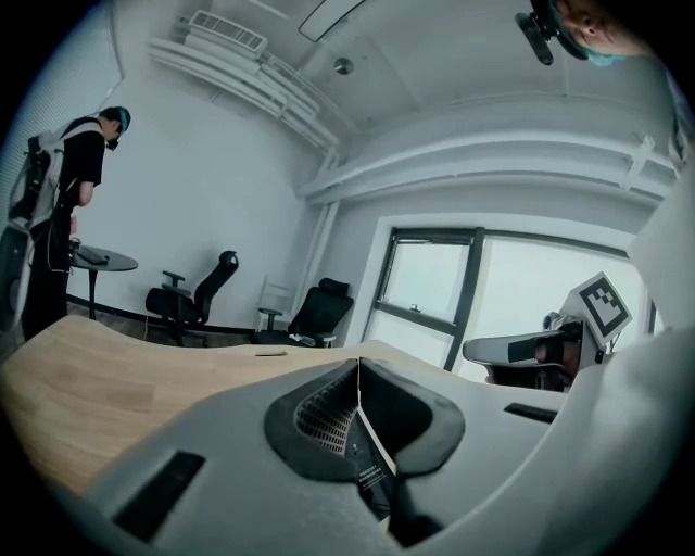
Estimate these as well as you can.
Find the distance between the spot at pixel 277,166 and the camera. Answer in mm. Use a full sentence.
The camera sees the spot at pixel 277,166 at a depth of 1821 mm.
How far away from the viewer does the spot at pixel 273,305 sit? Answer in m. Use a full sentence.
The distance between the lens and the spot at pixel 273,305 is 2.050 m.
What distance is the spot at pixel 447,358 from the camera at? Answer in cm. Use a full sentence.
The spot at pixel 447,358 lies at roughly 117.6 cm from the camera.
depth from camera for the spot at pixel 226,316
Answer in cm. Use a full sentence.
From where the picture was taken, the spot at pixel 226,316 is about 168.0 cm away.
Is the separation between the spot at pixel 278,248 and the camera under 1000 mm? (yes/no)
No.
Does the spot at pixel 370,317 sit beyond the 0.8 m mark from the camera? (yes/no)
Yes.
